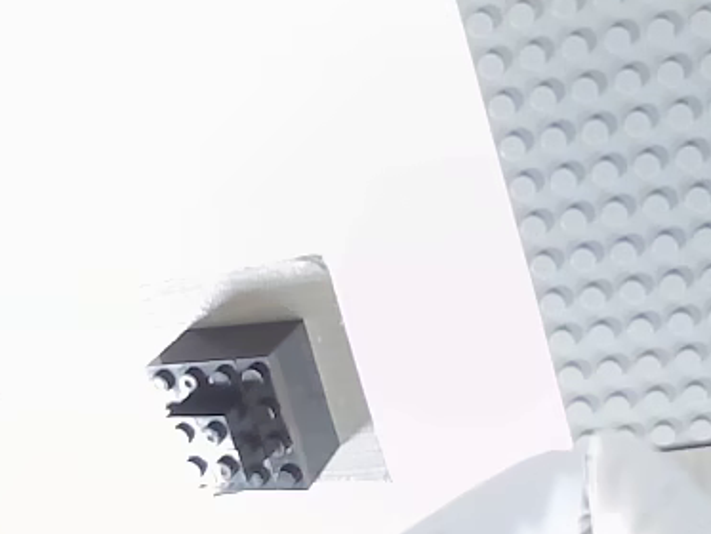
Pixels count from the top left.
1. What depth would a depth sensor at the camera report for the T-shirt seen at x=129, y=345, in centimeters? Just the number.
No T-shirt in this image.
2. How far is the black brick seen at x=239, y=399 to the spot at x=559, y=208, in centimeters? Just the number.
7.8
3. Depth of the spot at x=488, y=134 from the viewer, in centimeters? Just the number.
20.0
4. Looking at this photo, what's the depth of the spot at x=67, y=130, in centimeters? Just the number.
23.6
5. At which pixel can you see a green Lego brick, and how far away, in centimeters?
Not found.
